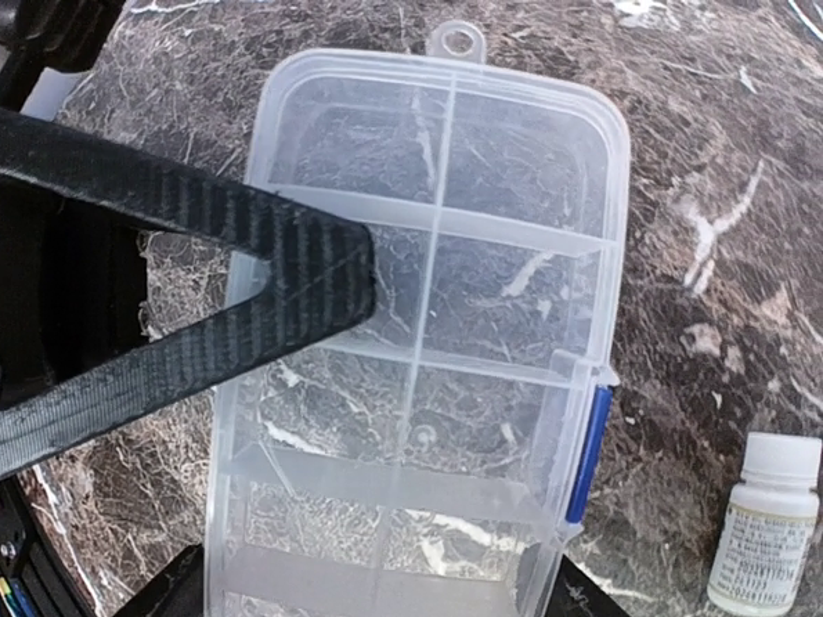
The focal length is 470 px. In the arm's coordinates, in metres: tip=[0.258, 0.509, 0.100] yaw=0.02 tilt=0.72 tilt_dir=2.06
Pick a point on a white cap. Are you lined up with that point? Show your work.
White cap: at (765, 448)
Going straight down, the gripper lands at: (450, 506)
Error right in the image ≈ 0.111 m
Error up in the image ≈ 0.019 m
Image right, in the arm's axes = (cos(yaw), sin(yaw)) = (cos(0.02), sin(0.02)) = (1.000, 0.020)
Image up, in the arm's axes = (-sin(yaw), cos(yaw)) = (-0.020, 1.000)
Move = error right × image right + error up × image up = 0.111 × (1.000, 0.020) + 0.019 × (-0.020, 1.000) = (0.111, 0.021) m
Goal = tip + move = (0.258, 0.509) + (0.111, 0.021) = (0.369, 0.530) m
Length of the move = √(0.111² + 0.021²) = 0.113 m
Lined up (within 0.02 m)? 0.113 ≥ 0.02, so no
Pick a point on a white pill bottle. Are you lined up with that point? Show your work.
White pill bottle: at (765, 487)
Going straight down, the gripper lands at: (450, 506)
Error right in the image ≈ 0.111 m
Error up in the image ≈ 0.006 m
Image right, in the arm's axes = (cos(yaw), sin(yaw)) = (cos(0.02), sin(0.02)) = (1.000, 0.020)
Image up, in the arm's axes = (-sin(yaw), cos(yaw)) = (-0.020, 1.000)
Move = error right × image right + error up × image up = 0.111 × (1.000, 0.020) + 0.006 × (-0.020, 1.000) = (0.111, 0.008) m
Goal = tip + move = (0.258, 0.509) + (0.111, 0.008) = (0.369, 0.517) m
Length of the move = √(0.111² + 0.008²) = 0.111 m
Lined up (within 0.02 m)? 0.111 ≥ 0.02, so no
